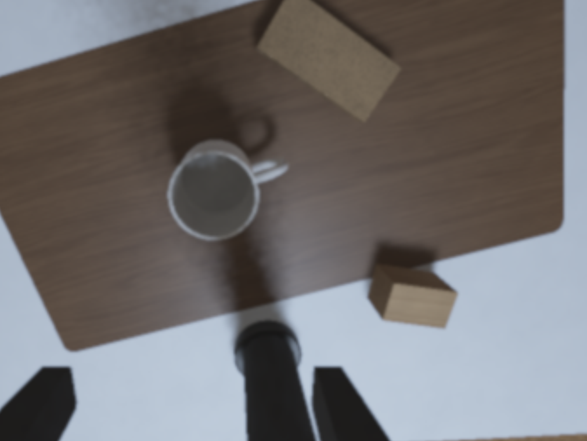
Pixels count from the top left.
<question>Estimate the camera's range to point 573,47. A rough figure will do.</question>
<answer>52 cm</answer>
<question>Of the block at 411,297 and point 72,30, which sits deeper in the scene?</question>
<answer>The block at 411,297</answer>
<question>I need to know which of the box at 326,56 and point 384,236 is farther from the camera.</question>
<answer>Point 384,236</answer>
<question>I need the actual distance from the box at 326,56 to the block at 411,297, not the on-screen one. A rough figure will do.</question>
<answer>28 cm</answer>
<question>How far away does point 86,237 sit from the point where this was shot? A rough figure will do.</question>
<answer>49 cm</answer>
